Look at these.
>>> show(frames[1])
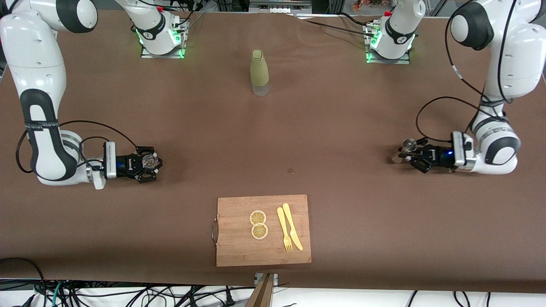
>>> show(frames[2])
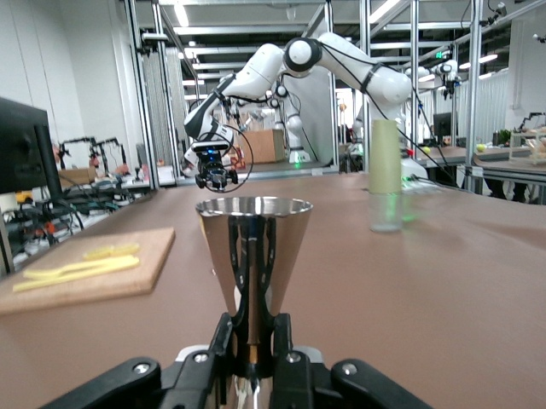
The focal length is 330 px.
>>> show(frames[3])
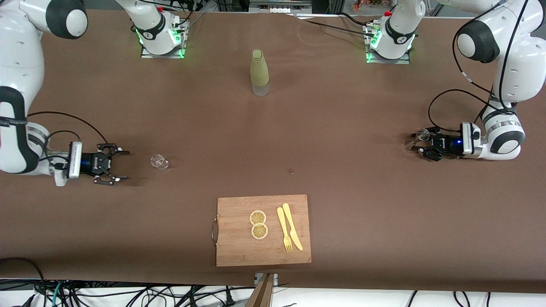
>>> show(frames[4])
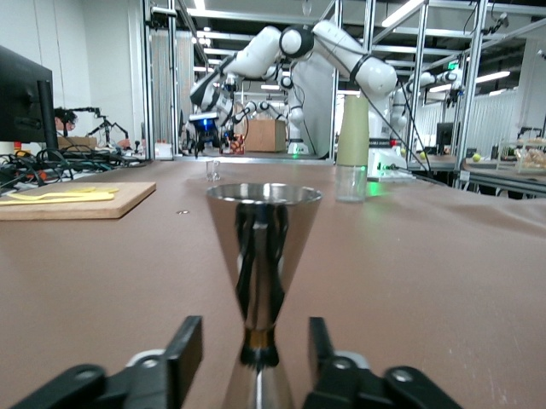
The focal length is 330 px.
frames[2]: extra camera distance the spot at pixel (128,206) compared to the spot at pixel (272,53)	21.3 cm.
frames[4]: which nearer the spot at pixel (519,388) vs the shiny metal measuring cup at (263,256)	The shiny metal measuring cup at (263,256).
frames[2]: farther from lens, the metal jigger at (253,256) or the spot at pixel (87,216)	The spot at pixel (87,216).
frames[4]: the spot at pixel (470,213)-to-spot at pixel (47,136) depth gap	60.5 cm.
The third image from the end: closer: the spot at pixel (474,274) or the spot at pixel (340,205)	The spot at pixel (474,274).
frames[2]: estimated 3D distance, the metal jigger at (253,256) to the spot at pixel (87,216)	125.7 cm.
